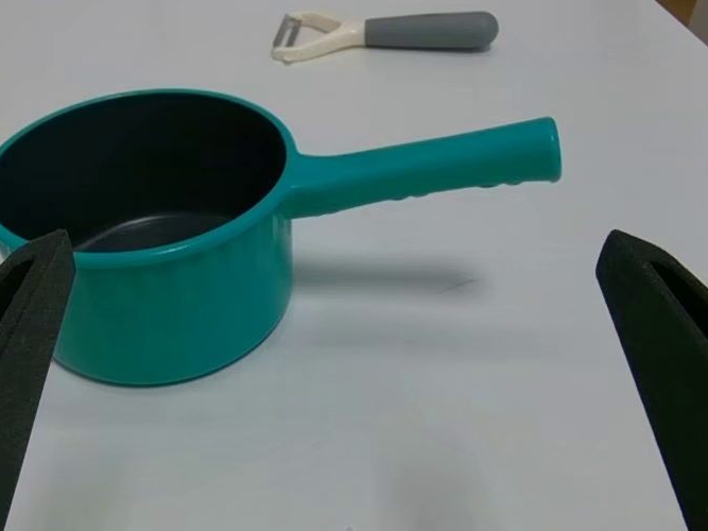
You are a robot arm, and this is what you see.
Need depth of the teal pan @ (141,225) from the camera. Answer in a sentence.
Seen from the camera, the teal pan @ (141,225) lies at a depth of 31.1 centimeters.

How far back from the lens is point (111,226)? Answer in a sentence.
In camera coordinates, point (111,226) has a depth of 30.5 centimeters.

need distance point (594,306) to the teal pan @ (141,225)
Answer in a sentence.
The actual distance between point (594,306) and the teal pan @ (141,225) is close to 20.2 centimeters.

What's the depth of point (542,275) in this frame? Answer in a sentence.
In camera coordinates, point (542,275) has a depth of 31.0 centimeters.

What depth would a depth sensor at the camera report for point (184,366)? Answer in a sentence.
The range from the camera to point (184,366) is 24.4 centimeters.

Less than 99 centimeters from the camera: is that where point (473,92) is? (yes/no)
yes

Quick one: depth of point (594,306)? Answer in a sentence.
The scene depth at point (594,306) is 29.8 centimeters.

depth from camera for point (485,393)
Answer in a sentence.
The camera is separated from point (485,393) by 26.0 centimeters.

